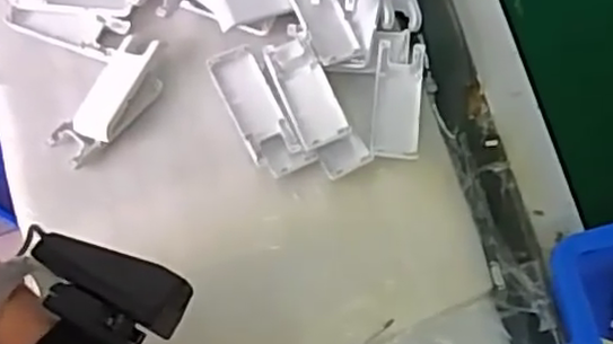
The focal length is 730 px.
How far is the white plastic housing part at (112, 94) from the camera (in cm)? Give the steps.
Edges: (154, 39), (61, 145)
True span ≈ 11.8 cm
Span in pixels = sqrt((154 - 61)^2 + (145 - 39)^2) = 141 px
Depth = focal length * true span / span in pixels = 730 * 11.8 / 141 = 61.1 cm
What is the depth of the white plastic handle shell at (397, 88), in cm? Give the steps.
Edges: (403, 34), (393, 158)
True span ≈ 10.4 cm
Span in pixels = sqrt((403 - 393)^2 + (158 - 34)^2) = 124 px
Depth = focal length * true span / span in pixels = 730 * 10.4 / 124 = 61.2 cm
